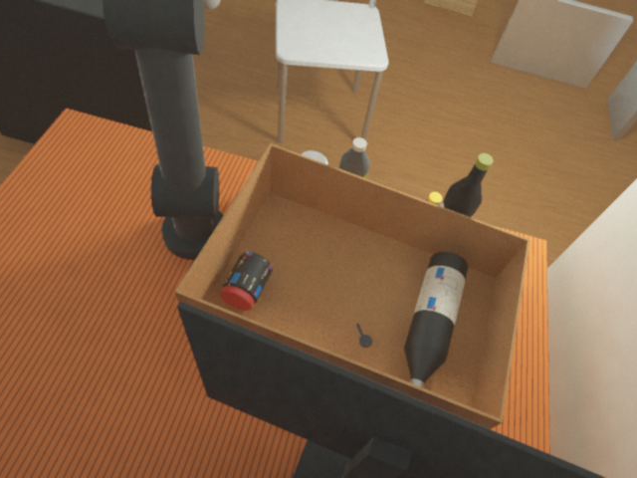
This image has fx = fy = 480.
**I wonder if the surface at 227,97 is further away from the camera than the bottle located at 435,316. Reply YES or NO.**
YES

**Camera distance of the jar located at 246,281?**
38.7 inches

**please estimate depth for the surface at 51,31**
60.5 inches

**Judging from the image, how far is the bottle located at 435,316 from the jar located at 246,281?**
15.4 inches

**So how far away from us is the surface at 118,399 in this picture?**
35.9 inches

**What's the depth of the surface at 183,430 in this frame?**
35.2 inches

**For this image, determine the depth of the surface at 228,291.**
38.3 inches

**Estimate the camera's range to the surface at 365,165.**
43.0 inches

